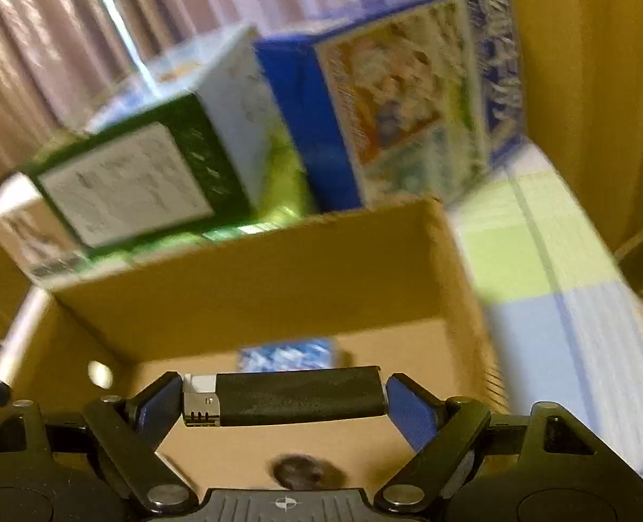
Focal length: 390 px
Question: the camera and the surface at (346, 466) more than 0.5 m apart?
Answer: no

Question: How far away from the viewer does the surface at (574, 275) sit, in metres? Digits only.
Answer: 0.315

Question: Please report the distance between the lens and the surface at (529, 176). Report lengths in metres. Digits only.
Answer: 0.422

